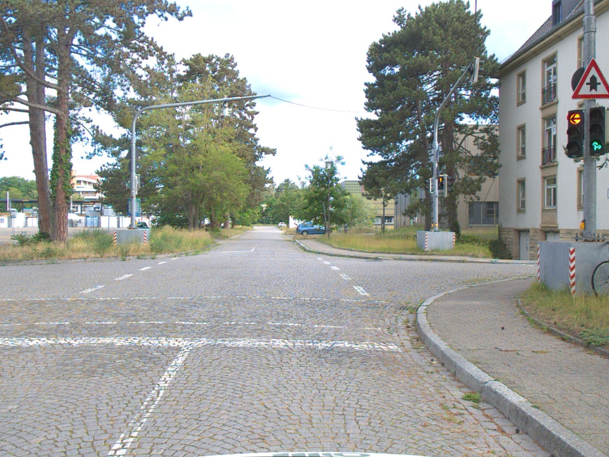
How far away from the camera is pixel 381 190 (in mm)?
43206

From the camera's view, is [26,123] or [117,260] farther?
[26,123]

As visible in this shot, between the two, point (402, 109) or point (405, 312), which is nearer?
point (405, 312)

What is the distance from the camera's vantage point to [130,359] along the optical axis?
692cm

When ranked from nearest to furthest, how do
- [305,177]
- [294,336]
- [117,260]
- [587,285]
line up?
1. [294,336]
2. [587,285]
3. [117,260]
4. [305,177]

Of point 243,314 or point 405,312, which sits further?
point 405,312

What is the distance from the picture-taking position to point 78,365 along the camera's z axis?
6.65 m

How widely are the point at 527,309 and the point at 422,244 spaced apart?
19300 millimetres

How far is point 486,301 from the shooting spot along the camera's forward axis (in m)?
11.7

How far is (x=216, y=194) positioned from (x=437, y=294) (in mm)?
44316

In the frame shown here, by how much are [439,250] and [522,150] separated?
17.4 metres

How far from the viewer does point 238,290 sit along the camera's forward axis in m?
13.4

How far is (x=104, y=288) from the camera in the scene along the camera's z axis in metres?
14.1

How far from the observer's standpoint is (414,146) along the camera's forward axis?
41.7 metres

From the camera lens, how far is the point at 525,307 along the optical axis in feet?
34.2

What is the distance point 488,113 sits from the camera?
40.6 m

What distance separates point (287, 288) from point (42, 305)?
522cm

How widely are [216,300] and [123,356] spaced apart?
4.82 meters

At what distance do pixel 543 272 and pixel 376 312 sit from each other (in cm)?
384

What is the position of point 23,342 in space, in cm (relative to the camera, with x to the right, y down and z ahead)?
(-369, 143, 798)

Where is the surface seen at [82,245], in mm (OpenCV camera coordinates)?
(-9395, 702, 25739)

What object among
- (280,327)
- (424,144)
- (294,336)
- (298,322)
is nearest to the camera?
(294,336)

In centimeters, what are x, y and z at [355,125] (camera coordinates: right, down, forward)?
(396, -757, 4763)
